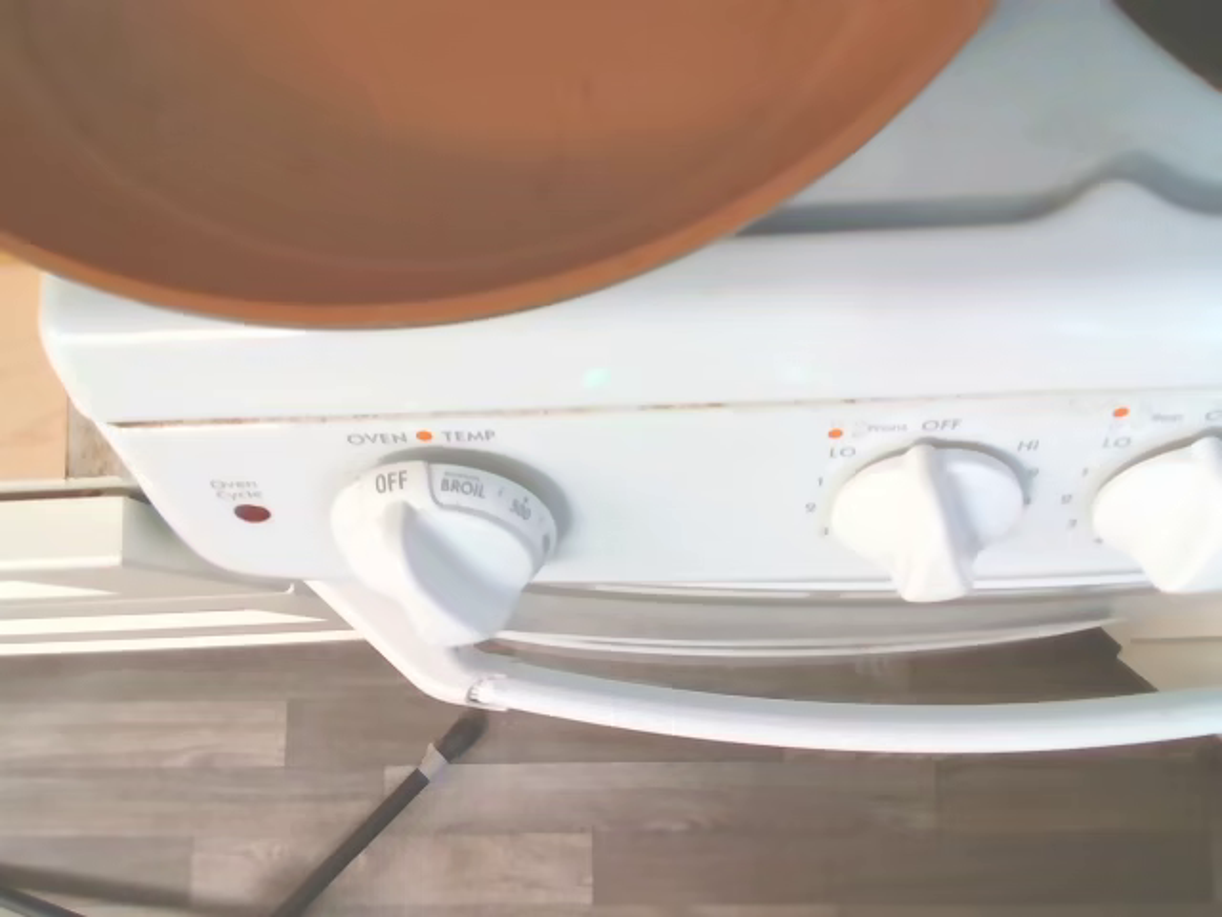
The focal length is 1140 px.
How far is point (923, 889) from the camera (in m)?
1.159
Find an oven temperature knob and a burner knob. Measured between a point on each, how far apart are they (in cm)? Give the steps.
Oven temperature knob: pixel (443, 545), depth ≈ 30.3 cm
Burner knob: pixel (927, 518), depth ≈ 29.6 cm
Offset across the image ≈ 12.6 cm
Depth offset = 30.3 − 29.6 = 0.7 cm
Distance = √(offset across the image² + depth offset²) = √(12.6² + 0.7²) = 12.6 cm
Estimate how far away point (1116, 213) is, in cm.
26.7
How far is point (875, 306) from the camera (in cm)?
26.8
